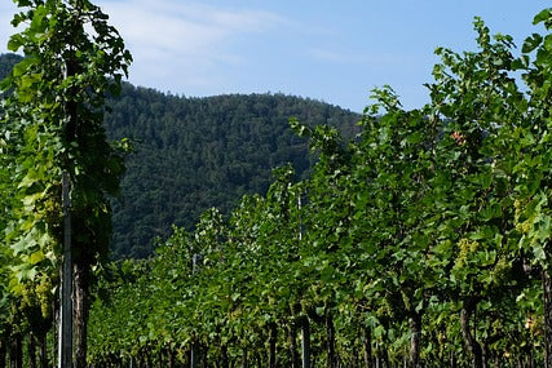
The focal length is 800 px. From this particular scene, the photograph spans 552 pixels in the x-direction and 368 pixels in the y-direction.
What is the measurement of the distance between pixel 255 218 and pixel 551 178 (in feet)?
58.0

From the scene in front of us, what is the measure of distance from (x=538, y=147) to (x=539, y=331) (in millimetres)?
9800

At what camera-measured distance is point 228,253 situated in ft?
77.5

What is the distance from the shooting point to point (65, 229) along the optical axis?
10.2 metres

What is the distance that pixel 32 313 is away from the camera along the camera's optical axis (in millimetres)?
15093

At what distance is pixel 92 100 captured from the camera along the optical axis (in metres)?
10.4

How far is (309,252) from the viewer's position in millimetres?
16646

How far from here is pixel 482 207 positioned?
1081 cm

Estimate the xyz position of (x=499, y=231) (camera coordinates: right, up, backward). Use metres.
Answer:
(3.12, -0.67, -10.95)

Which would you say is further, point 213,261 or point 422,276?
point 213,261

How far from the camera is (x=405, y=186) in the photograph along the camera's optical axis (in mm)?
13609

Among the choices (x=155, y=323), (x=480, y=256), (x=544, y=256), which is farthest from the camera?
(x=155, y=323)

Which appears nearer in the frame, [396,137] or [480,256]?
[480,256]

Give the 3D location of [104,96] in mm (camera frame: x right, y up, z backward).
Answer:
(-2209, 1128, -10465)

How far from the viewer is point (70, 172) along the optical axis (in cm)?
1013

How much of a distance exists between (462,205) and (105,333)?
2686 centimetres

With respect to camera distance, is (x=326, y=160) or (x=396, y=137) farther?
(x=326, y=160)

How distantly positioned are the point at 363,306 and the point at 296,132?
4.95 metres

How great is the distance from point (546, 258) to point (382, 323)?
23.2 feet

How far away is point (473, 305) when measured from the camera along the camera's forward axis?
40.0 ft

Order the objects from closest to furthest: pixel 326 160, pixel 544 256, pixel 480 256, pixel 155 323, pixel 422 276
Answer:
1. pixel 544 256
2. pixel 480 256
3. pixel 422 276
4. pixel 326 160
5. pixel 155 323

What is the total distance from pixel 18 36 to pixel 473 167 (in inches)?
277

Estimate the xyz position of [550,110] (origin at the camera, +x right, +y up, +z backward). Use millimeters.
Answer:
(2780, 749, -7986)
